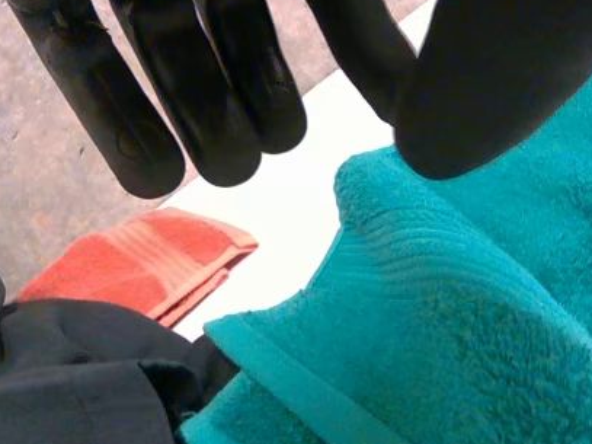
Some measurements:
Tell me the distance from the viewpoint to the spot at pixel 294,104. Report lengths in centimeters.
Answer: It's roughly 13.8 centimeters from the lens.
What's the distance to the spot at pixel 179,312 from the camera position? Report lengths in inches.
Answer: Roughly 14.8 inches from the viewpoint.
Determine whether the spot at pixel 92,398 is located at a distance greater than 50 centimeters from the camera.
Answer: no
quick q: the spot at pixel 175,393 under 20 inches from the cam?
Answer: yes
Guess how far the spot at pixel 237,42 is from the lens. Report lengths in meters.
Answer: Depth: 0.134 meters.
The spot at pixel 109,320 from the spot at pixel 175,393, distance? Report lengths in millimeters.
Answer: ~126 millimeters
